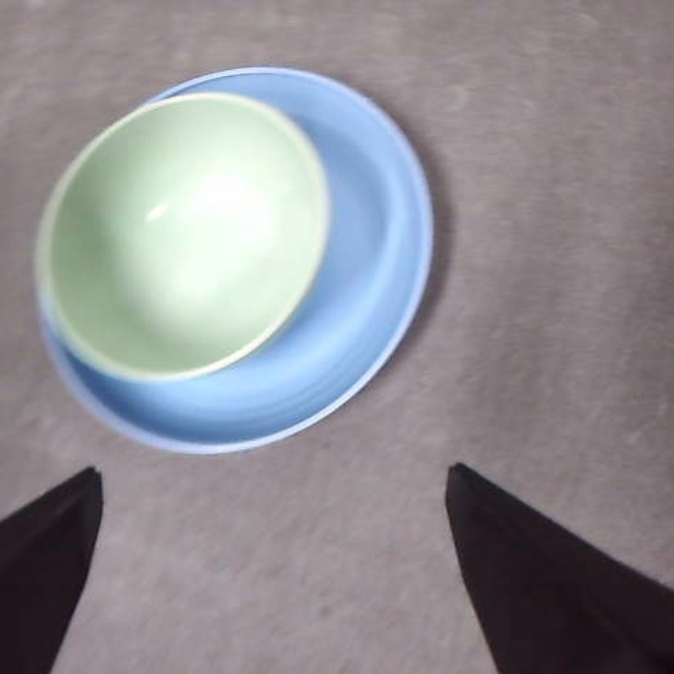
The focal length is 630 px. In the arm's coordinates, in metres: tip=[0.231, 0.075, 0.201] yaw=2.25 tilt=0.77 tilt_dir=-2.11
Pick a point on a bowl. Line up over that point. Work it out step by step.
Bowl: pixel (180, 232)
Spot straight below the gripper: (396, 529)
Offset right in the image ≈ -0.109 m
Offset up in the image ≈ 0.158 m
Image right, in the arm's axes = (cos(yaw), sin(yaw)) = (cos(2.25), sin(2.25)) = (-0.628, 0.778)
Image up, in the arm's axes = (-sin(yaw), cos(yaw)) = (-0.778, -0.628)
Move = offset right × image right + offset up × image up = -0.109 × (-0.628, 0.778) + 0.158 × (-0.778, -0.628) = (-0.054, -0.184) m
Target = tip + move = (0.231, 0.075) + (-0.054, -0.184) = (0.177, -0.109) m
Distance to move = √((-0.054)² + (-0.184)²) = 0.192 m
Lined up to begin with (within 0.02 m)? 0.192 ≥ 0.02, so no
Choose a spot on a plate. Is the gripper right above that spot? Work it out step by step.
Plate: pixel (377, 268)
Spot straight below the gripper: (396, 529)
Offset right in the image ≈ -0.002 m
Offset up in the image ≈ 0.125 m
Image right, in the arm's axes = (cos(yaw), sin(yaw)) = (cos(2.25), sin(2.25)) = (-0.628, 0.778)
Image up, in the arm's axes = (-sin(yaw), cos(yaw)) = (-0.778, -0.628)
Move = offset right × image right + offset up × image up = -0.002 × (-0.628, 0.778) + 0.125 × (-0.778, -0.628) = (-0.096, -0.080) m
Target = tip + move = (0.231, 0.075) + (-0.096, -0.080) = (0.135, -0.005) m
Distance to move = √((-0.096)² + (-0.080)²) = 0.125 m
Lined up (within 0.02 m)? 0.125 ≥ 0.02, so no
